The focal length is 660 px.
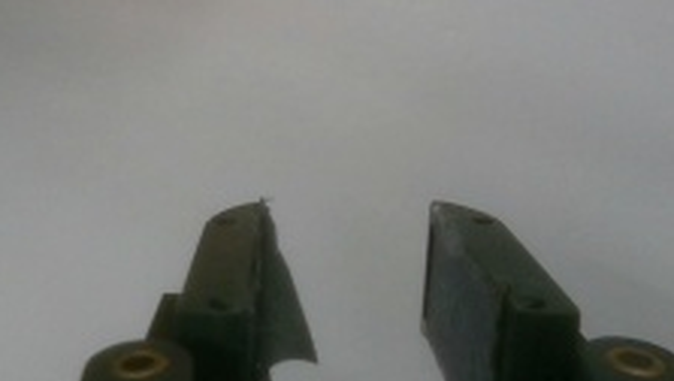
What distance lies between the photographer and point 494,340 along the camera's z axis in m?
0.078

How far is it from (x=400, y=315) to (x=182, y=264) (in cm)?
6.1

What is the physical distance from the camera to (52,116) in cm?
20.6

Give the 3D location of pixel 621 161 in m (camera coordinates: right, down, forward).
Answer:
(0.078, -0.008, 0.189)

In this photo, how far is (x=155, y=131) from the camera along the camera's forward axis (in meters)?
0.201

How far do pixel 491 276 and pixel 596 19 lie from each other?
15.6cm

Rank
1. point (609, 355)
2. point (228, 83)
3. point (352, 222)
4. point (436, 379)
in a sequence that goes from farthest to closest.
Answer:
point (228, 83), point (352, 222), point (436, 379), point (609, 355)

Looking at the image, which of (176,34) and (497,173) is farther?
(176,34)

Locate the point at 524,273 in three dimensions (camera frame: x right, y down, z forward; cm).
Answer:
(2.3, 1.0, 8.4)

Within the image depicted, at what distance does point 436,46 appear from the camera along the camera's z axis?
0.210 m

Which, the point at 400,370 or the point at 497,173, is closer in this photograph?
the point at 400,370

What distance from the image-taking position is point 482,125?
0.644 feet

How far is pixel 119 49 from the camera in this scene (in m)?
0.217

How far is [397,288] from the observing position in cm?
17.4

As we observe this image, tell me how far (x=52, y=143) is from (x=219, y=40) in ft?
0.206

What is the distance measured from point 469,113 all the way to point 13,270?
0.141 m

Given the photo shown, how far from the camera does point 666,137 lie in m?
0.192

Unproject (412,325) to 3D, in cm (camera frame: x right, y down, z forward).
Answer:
(1.9, 3.5, 17.0)

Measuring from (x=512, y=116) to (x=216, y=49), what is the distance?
0.095 m

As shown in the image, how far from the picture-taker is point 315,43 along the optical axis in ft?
0.700

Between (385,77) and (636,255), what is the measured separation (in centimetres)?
8.7

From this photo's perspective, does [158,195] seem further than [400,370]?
Yes

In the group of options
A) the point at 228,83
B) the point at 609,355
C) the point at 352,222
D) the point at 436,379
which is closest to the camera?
the point at 609,355
